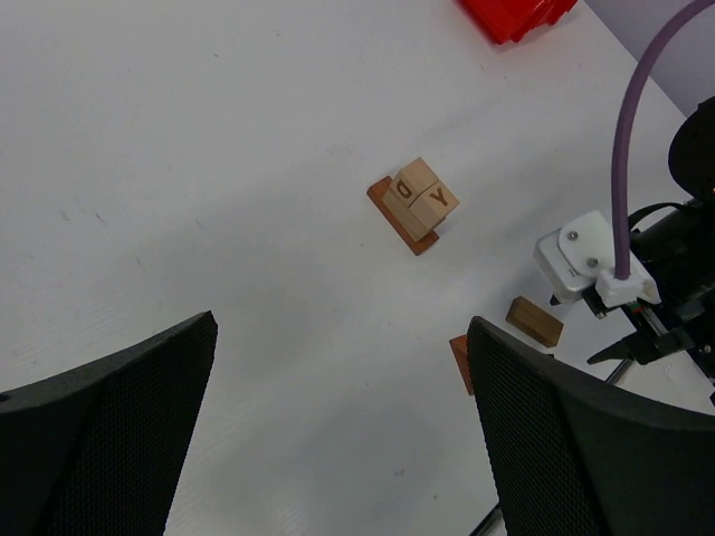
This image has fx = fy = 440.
measured fingertip distance to the tan block at [416, 178]: 29.1cm.
